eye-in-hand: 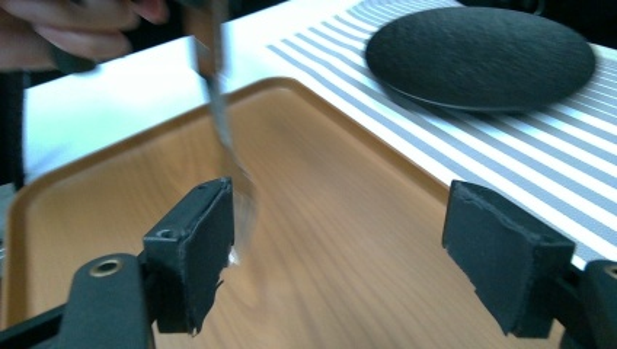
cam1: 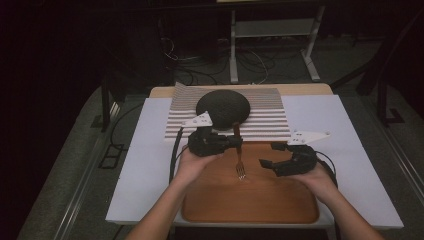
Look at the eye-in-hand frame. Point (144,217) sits 23.8 cm from the camera.
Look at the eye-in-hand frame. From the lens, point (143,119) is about 33.5 cm away.
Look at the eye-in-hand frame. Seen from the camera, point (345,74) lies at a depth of 34.7 cm.
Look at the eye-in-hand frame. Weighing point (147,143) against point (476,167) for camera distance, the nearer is point (476,167).
